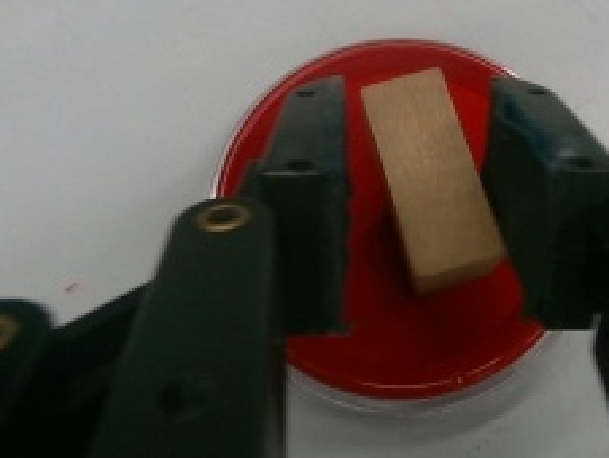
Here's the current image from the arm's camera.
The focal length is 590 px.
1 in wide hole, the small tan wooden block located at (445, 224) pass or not yes
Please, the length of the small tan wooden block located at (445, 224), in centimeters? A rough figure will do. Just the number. 4
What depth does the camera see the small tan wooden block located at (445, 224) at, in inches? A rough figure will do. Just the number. 4
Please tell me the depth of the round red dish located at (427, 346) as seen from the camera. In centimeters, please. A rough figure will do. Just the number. 11
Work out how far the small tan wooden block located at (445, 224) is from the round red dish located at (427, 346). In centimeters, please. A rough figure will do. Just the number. 3
